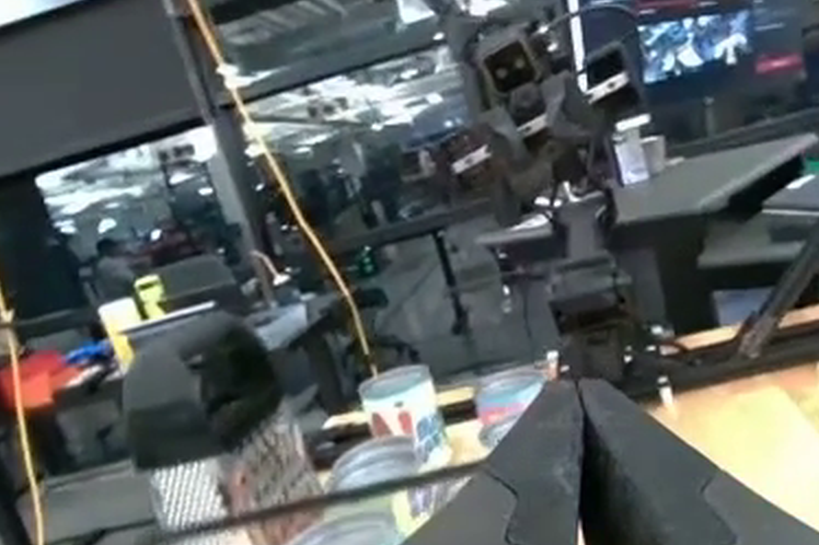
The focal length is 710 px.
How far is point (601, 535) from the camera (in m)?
0.087
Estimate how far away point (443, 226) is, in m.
3.748
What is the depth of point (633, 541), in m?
0.073
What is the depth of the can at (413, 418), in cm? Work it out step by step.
Physical size ≈ 5.8 cm
Edge pixels: (372, 429), (438, 412)
Size in the image = √((438 − 372)² + (429 − 412)²) = 68 px
Depth = focal length × physical size / size in the image = 710 × 5.8 / 68 = 60.6 cm
